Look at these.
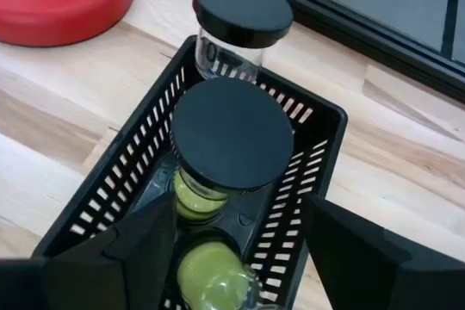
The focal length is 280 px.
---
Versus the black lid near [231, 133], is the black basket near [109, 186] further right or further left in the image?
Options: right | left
left

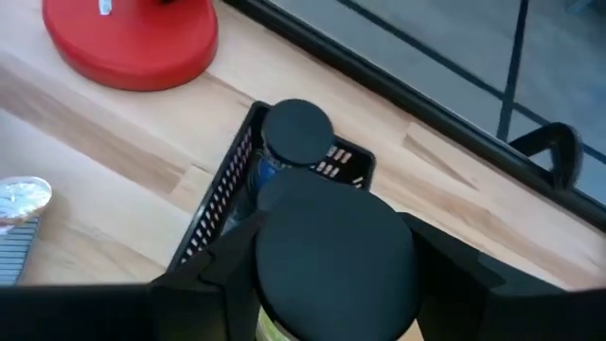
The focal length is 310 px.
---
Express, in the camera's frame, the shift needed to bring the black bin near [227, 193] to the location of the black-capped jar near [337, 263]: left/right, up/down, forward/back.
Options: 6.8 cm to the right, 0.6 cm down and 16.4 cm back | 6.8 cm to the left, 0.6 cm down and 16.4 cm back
6.8 cm to the right, 0.6 cm down and 16.4 cm back

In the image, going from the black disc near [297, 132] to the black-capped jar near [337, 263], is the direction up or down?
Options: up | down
down

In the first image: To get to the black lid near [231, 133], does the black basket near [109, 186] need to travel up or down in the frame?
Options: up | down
up

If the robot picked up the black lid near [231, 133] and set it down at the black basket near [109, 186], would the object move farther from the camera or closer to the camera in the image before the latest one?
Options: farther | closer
farther

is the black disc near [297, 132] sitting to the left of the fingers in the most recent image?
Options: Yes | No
Yes

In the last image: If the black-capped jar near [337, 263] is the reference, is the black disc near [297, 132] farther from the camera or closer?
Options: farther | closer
farther

